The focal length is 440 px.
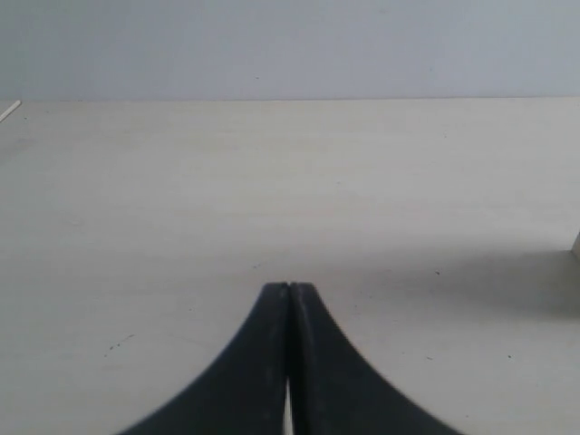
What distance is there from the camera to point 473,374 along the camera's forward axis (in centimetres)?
29.7

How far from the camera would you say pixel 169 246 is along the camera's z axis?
39.8 cm

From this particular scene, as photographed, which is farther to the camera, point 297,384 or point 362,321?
point 362,321

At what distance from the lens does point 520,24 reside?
1.958 feet

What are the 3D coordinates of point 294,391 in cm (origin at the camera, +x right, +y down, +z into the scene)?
(0.1, 4.2, 9.7)

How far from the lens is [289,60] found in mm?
617

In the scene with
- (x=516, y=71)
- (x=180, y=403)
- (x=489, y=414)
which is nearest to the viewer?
(x=180, y=403)

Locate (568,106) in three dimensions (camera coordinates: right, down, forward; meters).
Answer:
(0.396, -0.128, 0.637)

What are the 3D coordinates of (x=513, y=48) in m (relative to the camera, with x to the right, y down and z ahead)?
(0.308, -0.204, 0.617)

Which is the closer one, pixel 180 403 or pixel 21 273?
pixel 180 403

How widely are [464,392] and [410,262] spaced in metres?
0.118

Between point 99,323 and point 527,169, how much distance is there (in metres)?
0.459

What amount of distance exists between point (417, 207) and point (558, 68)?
37.3 cm

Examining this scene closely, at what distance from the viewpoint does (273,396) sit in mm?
68

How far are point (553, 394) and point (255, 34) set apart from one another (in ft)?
1.663

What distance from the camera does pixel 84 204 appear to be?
1.469 ft

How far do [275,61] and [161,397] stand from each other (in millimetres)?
463

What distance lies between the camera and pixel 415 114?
0.616 meters

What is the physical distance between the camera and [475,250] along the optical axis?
0.394 meters

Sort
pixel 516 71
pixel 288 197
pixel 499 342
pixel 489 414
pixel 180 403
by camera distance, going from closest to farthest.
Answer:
pixel 180 403, pixel 489 414, pixel 499 342, pixel 288 197, pixel 516 71

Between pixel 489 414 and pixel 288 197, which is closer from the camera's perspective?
pixel 489 414

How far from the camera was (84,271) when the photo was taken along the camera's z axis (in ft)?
1.224

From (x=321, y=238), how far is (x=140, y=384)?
0.624 feet
